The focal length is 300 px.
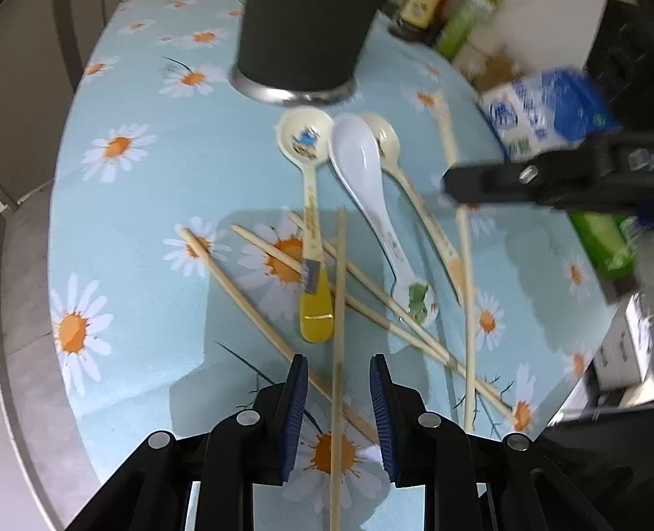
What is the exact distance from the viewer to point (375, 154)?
188 mm

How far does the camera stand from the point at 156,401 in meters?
0.117

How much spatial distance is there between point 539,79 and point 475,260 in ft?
0.878

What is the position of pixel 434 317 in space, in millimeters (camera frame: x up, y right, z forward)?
(-31, 64, 167)

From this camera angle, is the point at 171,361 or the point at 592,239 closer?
the point at 171,361

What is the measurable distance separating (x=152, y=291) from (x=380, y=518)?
0.570 ft

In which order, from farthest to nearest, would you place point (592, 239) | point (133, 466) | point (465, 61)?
1. point (465, 61)
2. point (592, 239)
3. point (133, 466)

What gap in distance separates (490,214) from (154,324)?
0.254 m

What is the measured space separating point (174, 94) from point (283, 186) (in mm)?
145

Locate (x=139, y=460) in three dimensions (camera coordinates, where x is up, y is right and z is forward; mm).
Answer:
(-49, -50, 53)

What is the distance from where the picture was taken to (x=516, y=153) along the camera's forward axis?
0.267m

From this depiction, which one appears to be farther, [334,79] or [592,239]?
[592,239]

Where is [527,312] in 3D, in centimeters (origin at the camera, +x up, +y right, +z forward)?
(-3.4, 15.6, 19.1)

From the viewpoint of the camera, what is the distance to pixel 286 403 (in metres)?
0.084

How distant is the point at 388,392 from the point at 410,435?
2.0 centimetres

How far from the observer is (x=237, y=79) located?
0.692 feet

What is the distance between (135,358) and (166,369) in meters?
0.018

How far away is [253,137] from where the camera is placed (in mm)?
194

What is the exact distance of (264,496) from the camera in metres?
0.109

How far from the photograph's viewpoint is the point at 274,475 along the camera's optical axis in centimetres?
6.2

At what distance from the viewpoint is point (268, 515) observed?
4.12 inches

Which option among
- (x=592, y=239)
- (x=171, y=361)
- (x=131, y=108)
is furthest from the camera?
(x=592, y=239)
